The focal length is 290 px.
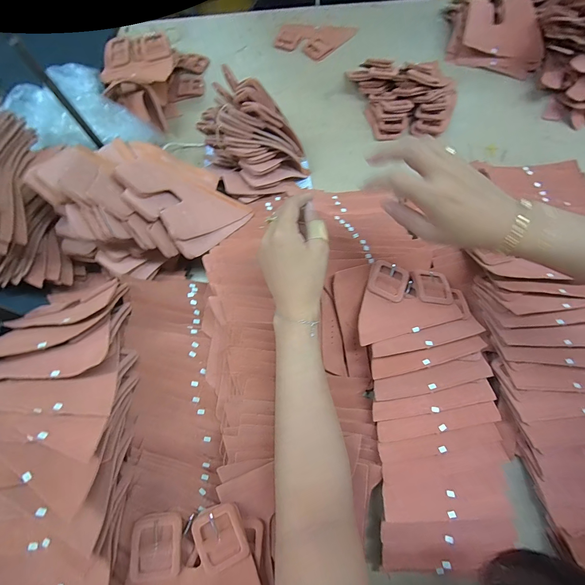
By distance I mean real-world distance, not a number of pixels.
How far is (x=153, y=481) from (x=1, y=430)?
0.150 m

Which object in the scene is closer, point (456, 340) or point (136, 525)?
point (136, 525)

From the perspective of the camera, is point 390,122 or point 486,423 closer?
point 486,423

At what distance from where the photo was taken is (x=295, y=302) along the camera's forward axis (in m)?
0.296

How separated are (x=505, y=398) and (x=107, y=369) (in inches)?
17.86

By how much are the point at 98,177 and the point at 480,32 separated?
701 mm

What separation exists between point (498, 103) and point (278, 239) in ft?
1.789

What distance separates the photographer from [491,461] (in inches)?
12.91

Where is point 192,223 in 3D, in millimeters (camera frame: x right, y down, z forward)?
(-133, -92, 392)

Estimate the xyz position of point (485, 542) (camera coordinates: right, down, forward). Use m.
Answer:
(0.203, 0.264, 0.310)

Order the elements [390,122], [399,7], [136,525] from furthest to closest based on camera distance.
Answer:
[399,7]
[390,122]
[136,525]

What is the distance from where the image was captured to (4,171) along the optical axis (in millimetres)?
342

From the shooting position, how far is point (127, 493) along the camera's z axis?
310 millimetres

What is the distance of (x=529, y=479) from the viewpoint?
349 mm

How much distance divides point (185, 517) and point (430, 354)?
1.066 feet

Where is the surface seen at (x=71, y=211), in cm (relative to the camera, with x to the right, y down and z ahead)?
(-24.8, -9.1, 33.0)

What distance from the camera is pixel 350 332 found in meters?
0.380

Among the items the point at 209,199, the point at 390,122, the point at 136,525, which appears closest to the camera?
the point at 136,525

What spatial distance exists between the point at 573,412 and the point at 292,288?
14.11 inches

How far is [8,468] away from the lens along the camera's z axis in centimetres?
26.6

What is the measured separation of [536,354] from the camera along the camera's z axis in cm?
35.5

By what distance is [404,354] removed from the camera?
355 millimetres

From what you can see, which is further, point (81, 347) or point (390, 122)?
point (390, 122)
